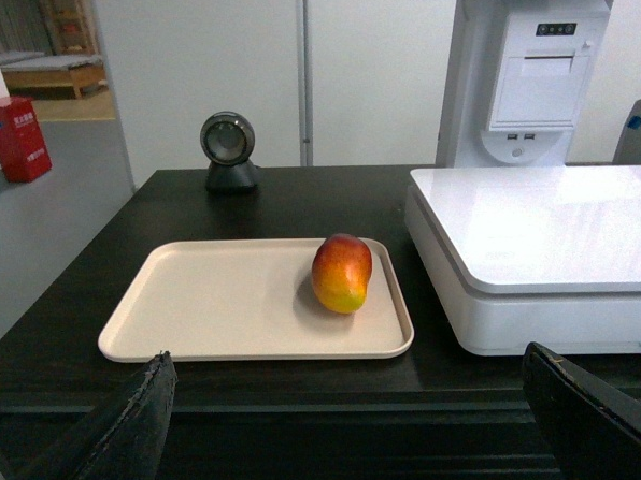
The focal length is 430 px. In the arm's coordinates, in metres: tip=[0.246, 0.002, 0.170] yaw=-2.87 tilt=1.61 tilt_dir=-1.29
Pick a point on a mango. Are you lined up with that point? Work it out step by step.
Mango: at (342, 274)
Where the gripper would land, going straight down: below the image
Error right in the image ~ 0.024 m
Error up in the image ~ 0.293 m
Image right, in the arm's axes = (cos(yaw), sin(yaw)) = (cos(-2.87), sin(-2.87)) = (-0.963, -0.268)
Image up, in the arm's axes = (-sin(yaw), cos(yaw)) = (0.268, -0.963)
Move = error right * image right + error up * image up = 0.024 * (-0.963, -0.268) + 0.293 * (0.268, -0.963) = (0.055, -0.289) m
New position = tip + move = (0.246, 0.002) + (0.055, -0.289) = (0.301, -0.287) m
Length of the move = sqrt(0.055**2 + (-0.289)**2) = 0.294 m
Lined up (within 0.02 m)? 0.294 >= 0.02, so no
